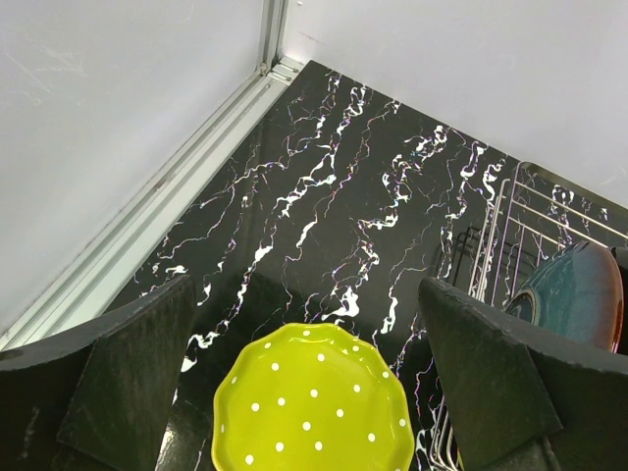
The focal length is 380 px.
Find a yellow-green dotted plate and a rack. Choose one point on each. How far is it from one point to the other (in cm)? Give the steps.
Yellow-green dotted plate: at (310, 397), depth: about 37.8 cm
Rack: at (542, 213), depth: about 62.6 cm
Offset across the image: about 42.8 cm
Depth offset = 62.6 - 37.8 = 24.8 cm
Straight-line distance = sqrt(offset across the image^2 + depth offset^2) = sqrt(42.8^2 + 24.8^2) = 49.5 cm
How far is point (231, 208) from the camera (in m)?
0.500
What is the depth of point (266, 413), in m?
0.358
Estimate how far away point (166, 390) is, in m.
0.118
